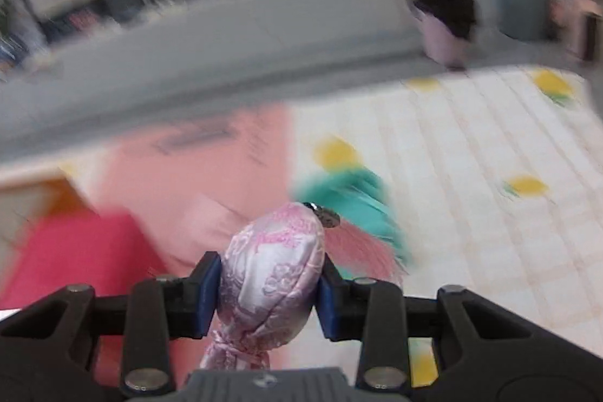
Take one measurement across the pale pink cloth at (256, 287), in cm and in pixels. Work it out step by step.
True size ~ 3.1 cm
Opposite edges: (221, 280), (313, 299)
Size in pixels = sqrt((313 - 221)**2 + (299 - 280)**2) = 94 px
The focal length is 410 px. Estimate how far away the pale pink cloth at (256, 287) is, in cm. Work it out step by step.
Distance from the camera = focal length * true size / size in pixels = 410 * 3.1 / 94 = 13.5 cm
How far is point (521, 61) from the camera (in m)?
1.265
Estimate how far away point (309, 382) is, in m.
0.060
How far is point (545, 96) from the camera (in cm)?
46.1
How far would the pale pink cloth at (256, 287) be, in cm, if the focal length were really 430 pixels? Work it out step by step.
Distance from the camera = focal length * true size / size in pixels = 430 * 3.1 / 94 = 14.2 cm
